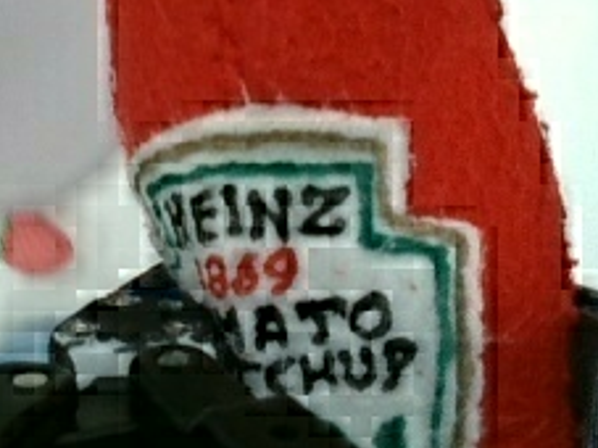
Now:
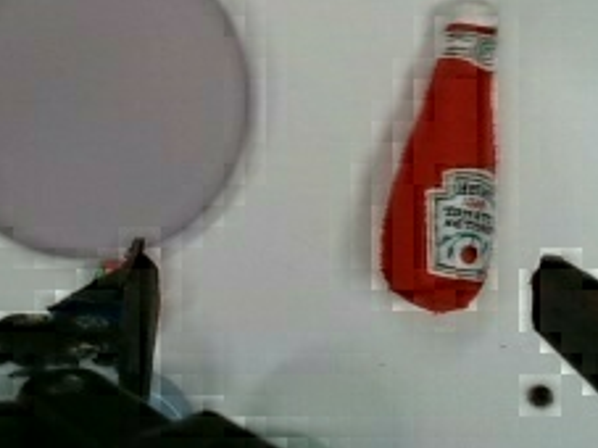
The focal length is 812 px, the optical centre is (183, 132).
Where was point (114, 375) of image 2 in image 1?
on the gripper
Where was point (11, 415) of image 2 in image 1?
on the gripper
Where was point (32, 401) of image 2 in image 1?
on the gripper
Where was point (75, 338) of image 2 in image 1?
on the gripper
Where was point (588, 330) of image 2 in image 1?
on the gripper
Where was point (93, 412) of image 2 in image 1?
on the gripper
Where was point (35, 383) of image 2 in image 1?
on the gripper
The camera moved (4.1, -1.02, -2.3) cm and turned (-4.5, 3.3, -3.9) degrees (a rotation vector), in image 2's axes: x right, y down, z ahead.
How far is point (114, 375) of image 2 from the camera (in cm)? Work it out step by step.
In image 1: it moves with the camera, so can't triangulate
Estimated depth ≈ 10.9 cm
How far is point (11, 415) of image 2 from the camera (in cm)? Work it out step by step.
In image 1: it moves with the camera, so can't triangulate
Estimated depth ≈ 10.5 cm
